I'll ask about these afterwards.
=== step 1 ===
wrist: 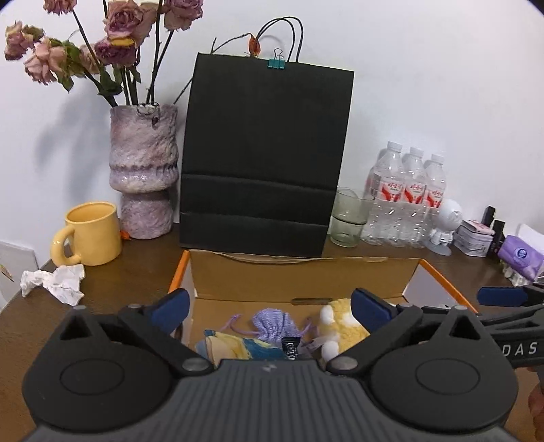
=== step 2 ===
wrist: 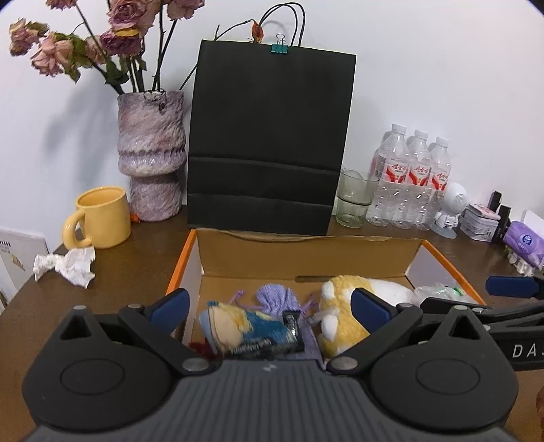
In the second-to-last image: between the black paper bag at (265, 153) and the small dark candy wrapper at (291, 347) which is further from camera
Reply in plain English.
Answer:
The black paper bag, it's more distant.
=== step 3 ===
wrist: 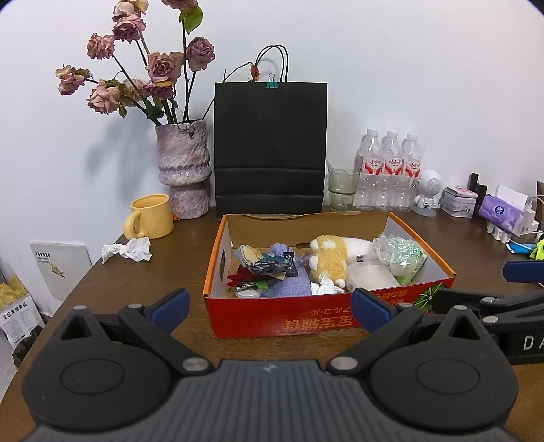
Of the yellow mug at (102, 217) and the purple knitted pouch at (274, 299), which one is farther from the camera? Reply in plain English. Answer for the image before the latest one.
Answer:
The yellow mug, I'd say.
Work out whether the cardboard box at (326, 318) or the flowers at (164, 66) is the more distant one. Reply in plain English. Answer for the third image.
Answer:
The flowers is further away.
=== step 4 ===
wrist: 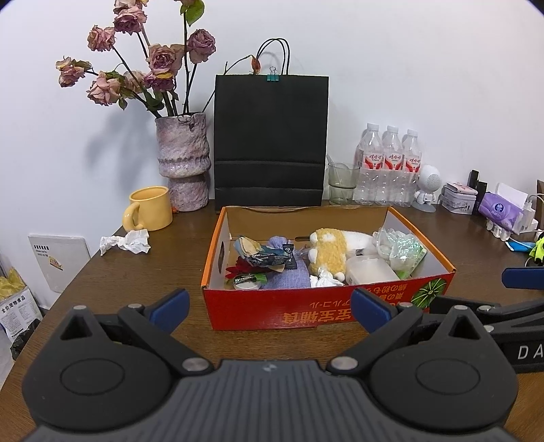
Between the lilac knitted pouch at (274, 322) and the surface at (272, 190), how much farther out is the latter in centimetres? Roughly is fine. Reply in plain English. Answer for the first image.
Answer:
Approximately 16 centimetres.
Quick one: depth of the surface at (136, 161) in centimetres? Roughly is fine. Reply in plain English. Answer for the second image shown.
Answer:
About 38 centimetres from the camera.
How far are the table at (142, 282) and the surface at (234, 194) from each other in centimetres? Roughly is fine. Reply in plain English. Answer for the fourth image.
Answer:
~30 centimetres
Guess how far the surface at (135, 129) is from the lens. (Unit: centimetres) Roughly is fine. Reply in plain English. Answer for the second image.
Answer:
Its depth is about 35 centimetres.
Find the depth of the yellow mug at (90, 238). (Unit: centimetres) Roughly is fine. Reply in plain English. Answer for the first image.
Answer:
31 centimetres from the camera.
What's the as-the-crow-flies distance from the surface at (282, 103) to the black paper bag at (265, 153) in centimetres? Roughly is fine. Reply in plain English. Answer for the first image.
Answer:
Straight line: 8 centimetres.
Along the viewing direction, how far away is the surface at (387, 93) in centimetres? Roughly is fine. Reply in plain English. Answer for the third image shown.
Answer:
Around 58 centimetres.
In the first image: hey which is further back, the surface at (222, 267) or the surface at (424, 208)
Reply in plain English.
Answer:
That would be the surface at (424, 208).
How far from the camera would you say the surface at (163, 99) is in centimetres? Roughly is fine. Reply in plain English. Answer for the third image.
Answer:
Roughly 45 centimetres from the viewpoint.
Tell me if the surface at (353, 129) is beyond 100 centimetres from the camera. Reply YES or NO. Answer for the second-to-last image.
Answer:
NO
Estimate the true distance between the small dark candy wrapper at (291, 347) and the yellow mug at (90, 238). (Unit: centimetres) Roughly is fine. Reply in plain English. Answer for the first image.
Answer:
~32 centimetres
